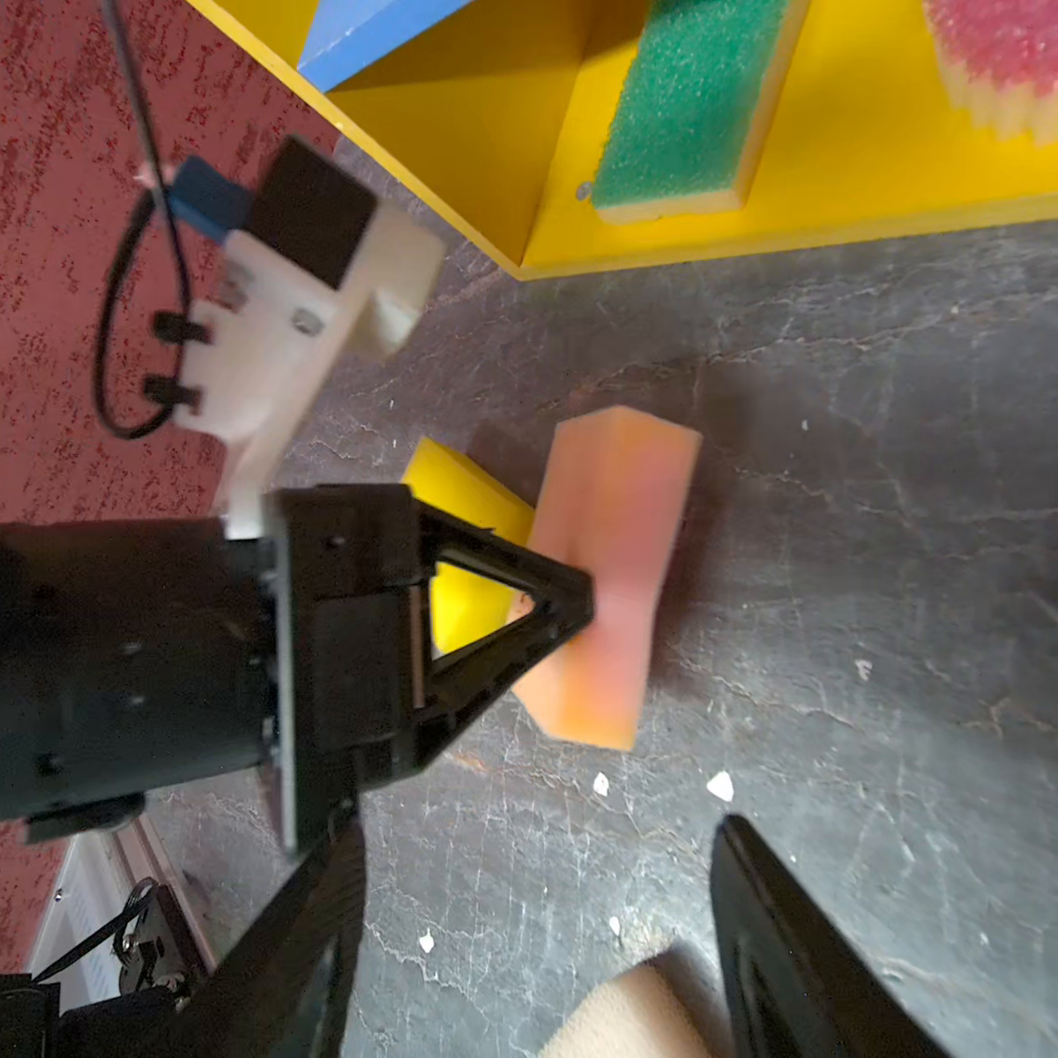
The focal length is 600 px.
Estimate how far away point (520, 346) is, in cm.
32.2
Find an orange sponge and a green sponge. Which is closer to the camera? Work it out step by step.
Orange sponge: pixel (618, 472), depth ≈ 19.6 cm
Green sponge: pixel (700, 93), depth ≈ 23.7 cm
Depths: 19.6 < 23.7
Closer to the camera: orange sponge
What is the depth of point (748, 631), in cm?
20.8
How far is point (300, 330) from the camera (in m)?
0.149
